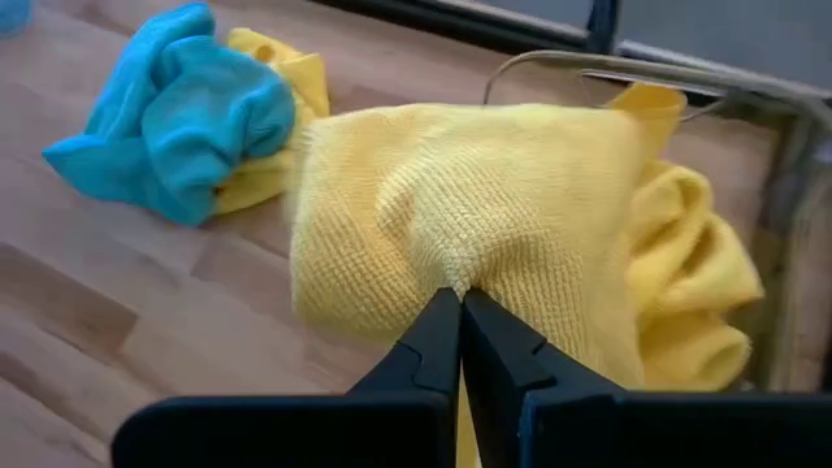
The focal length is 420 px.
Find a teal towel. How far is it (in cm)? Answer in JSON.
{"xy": [195, 105], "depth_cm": 31.5}
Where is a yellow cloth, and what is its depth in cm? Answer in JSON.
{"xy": [255, 181], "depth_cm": 33.4}
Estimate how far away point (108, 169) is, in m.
0.316
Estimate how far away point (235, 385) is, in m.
0.305
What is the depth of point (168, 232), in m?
0.350
